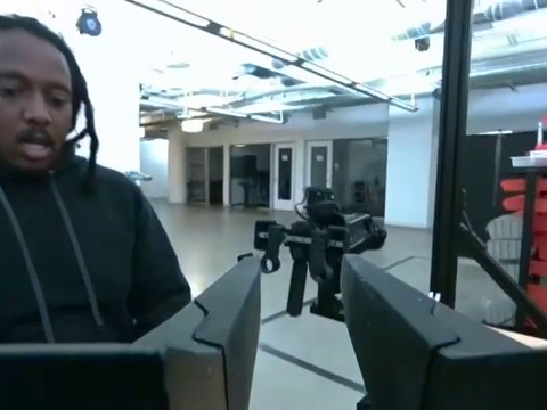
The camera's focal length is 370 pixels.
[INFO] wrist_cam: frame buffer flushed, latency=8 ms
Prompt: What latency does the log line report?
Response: 8 ms

Prompt: Is the point at 489,106 farther from the camera than the point at 60,305, or is it the other way around?
Response: point at 489,106

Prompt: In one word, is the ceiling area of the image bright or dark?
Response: Bright

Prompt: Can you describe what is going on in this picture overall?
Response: A person in a dark hooded sweatshirt stands at the left, looking down, in a large open indoor space with a pale floor and exposed ceiling ducts. Two dark gripper jaws reach in from the bottom, and a black mechanical device is visible beyond them. Doors and glass panels line the far wall, and red items are stacked at the right.

Prompt: is the camera less than 120 cm away from the person seen at 33,228
Response: Yep

Prompt: Depth-wise, the point at 87,275 or the point at 392,195: which comes first?
Response: point at 87,275

Prompt: how far apart the point at 60,305 and the person seen at 33,228
Use centimetres.
Response: 12.9

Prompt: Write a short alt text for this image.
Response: A person in a dark hoodie looks down beside a robot gripper in a large industrial-style room.

